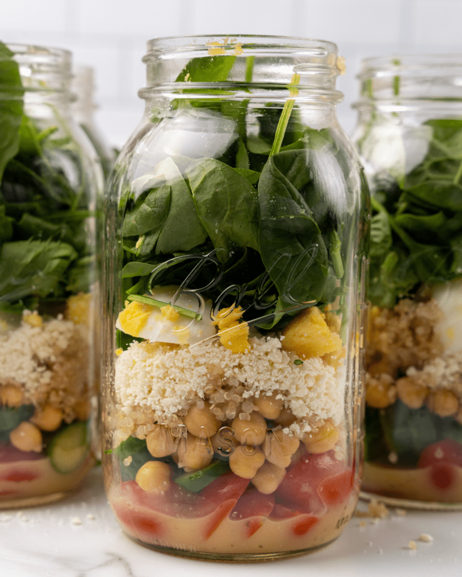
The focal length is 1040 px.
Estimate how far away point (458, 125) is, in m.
0.40
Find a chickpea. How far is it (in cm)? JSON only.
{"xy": [280, 448], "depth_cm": 33.5}
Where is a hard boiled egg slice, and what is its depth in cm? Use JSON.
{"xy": [167, 318], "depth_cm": 33.5}
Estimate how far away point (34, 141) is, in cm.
39.4
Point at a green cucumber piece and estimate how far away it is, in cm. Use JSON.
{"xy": [202, 476], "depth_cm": 33.7}
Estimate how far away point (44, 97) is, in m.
0.41
